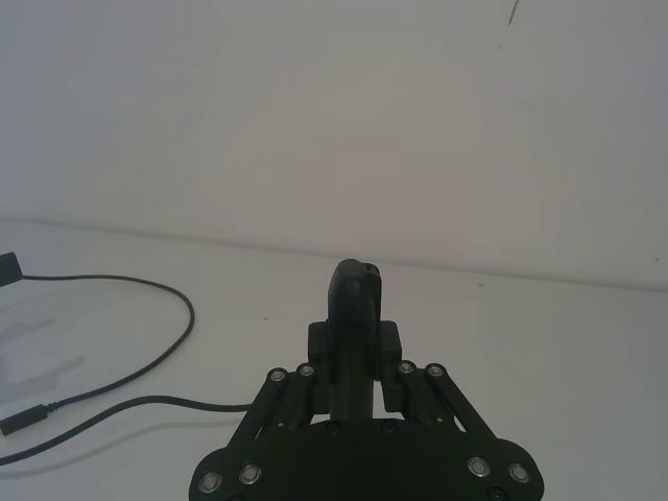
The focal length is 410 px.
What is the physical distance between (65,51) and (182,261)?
11.68 inches

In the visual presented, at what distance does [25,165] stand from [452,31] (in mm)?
606

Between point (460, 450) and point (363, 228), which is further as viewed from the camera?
point (363, 228)

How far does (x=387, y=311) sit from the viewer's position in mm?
418

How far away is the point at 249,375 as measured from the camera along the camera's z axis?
342mm

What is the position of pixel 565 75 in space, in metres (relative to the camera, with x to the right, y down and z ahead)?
(0.226, -0.170, 0.394)

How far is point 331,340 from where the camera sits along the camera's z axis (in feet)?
0.496

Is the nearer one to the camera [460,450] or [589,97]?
[460,450]

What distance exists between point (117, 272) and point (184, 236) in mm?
120

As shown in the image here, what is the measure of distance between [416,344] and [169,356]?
0.732 feet

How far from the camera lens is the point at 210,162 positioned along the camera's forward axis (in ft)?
1.737

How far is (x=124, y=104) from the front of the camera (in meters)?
0.519

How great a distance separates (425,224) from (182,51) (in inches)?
13.71

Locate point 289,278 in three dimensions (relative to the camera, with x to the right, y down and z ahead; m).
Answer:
(-0.048, 0.031, 0.466)

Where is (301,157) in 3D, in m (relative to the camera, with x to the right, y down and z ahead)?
(-0.037, -0.113, 0.496)

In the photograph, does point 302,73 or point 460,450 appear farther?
point 302,73

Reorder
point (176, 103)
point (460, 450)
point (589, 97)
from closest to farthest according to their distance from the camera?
point (460, 450) < point (589, 97) < point (176, 103)

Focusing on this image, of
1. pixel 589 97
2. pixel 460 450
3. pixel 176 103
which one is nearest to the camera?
pixel 460 450

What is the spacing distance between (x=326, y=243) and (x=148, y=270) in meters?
0.222

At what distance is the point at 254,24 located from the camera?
434 mm

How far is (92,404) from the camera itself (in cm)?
32.1

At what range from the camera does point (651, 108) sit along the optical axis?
15.19 inches

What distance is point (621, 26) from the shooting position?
0.371 metres
